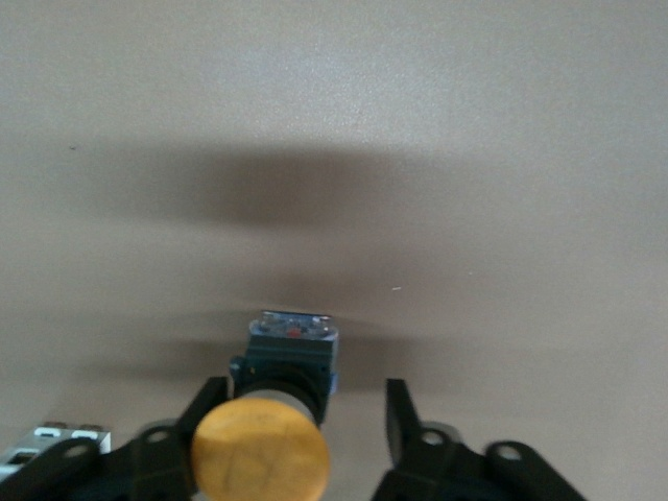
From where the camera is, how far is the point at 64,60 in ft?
0.501

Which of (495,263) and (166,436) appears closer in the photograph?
(166,436)

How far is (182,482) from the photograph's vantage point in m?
0.089

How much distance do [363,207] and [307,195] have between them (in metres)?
0.024

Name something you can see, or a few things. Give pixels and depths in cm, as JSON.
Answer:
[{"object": "yellow button", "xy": [262, 455], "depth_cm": 10.6}]

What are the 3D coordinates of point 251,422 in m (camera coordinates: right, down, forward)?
(-0.023, 0.045, 0.106)

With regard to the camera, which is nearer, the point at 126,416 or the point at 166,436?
the point at 166,436

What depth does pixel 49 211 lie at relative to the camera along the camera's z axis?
6.55 inches

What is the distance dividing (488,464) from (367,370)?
0.288 feet

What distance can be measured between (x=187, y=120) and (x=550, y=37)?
146mm

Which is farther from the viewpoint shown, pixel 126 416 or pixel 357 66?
pixel 126 416

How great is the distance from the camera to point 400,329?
0.183m

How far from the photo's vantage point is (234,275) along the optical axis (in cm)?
17.5

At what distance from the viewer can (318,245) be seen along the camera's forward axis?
173mm

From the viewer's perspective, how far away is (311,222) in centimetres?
17.0

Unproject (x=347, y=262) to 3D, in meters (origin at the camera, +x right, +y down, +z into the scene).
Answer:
(0.004, 0.004, 0.175)

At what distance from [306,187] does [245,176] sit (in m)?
0.025

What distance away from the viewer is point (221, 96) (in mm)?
157
